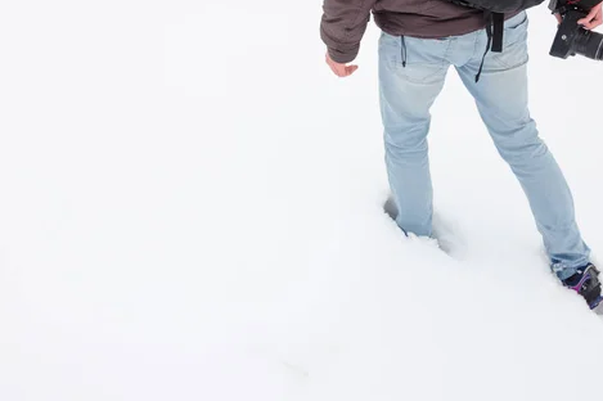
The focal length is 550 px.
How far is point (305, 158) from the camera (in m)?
1.888
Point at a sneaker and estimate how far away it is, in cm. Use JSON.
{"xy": [590, 284], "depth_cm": 144.8}
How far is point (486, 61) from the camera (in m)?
1.248
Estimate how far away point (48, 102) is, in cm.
213.2
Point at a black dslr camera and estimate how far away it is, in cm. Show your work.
Pixel: (576, 34)
Edges: (550, 0), (599, 59)
Apparent size = √((599 - 550)² + (59 - 0)²) = 77 px
Real size ≈ 18.4 cm
Depth = focal length × real size / apparent size = 550 × 18.4 / 77 = 131.4 cm
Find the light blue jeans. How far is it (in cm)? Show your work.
Pixel: (500, 118)
Edges: (385, 34), (583, 265)
Apparent size = √((583 - 385)² + (265 - 34)²) = 304 px
Real size ≈ 74.1 cm
Depth = focal length × real size / apparent size = 550 × 74.1 / 304 = 134.1 cm
